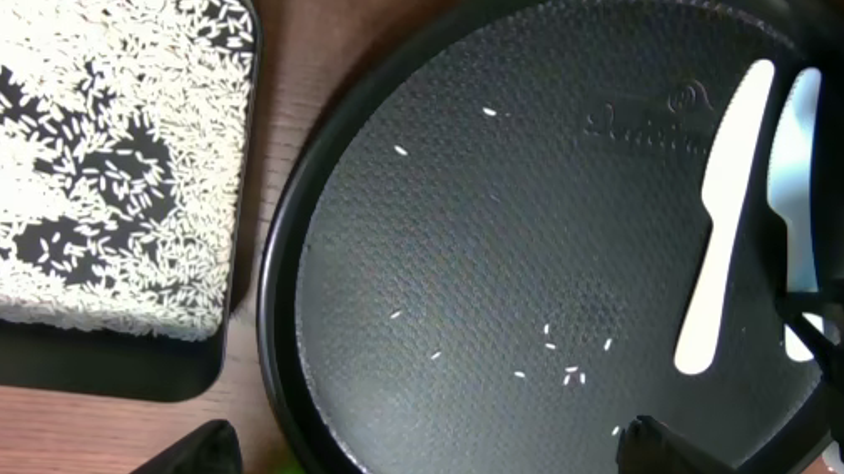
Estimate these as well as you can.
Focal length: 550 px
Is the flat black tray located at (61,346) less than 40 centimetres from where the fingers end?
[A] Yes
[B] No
[A]
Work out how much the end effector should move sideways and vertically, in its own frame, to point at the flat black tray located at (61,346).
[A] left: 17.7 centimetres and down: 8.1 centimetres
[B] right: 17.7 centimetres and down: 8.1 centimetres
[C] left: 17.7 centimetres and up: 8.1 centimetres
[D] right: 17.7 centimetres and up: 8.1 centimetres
[A]
